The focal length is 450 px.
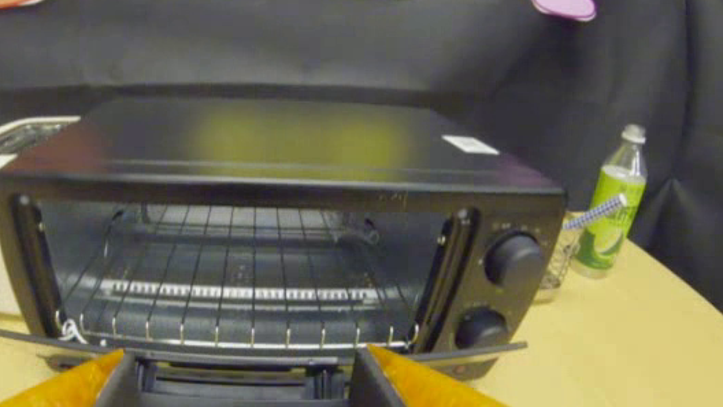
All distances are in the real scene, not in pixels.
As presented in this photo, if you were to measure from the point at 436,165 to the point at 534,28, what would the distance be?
60.3 centimetres

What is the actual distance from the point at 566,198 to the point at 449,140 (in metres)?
0.105

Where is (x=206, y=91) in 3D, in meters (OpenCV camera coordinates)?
(-0.213, -0.183, 0.585)

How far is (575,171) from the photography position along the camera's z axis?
0.813m

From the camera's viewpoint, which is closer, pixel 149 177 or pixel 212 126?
pixel 149 177

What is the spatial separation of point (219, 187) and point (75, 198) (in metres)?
0.072

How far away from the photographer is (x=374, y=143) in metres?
0.283

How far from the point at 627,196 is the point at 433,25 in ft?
1.346

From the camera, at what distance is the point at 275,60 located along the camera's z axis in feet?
1.982

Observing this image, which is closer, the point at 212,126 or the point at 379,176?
the point at 379,176

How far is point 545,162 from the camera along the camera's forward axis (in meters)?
0.787

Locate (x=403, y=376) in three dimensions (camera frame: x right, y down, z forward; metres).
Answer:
(0.016, 0.060, 0.130)

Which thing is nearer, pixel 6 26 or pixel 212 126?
pixel 212 126

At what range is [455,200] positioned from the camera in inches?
8.69

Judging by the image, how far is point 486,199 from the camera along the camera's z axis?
223mm

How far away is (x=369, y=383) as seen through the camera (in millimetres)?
128

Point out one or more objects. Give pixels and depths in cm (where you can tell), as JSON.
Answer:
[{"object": "bare wire rack", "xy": [233, 282]}, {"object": "green bottle", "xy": [614, 207], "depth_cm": 36.7}, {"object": "black toaster oven", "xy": [273, 166], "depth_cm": 21.8}]

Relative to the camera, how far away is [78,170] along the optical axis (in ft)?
0.595
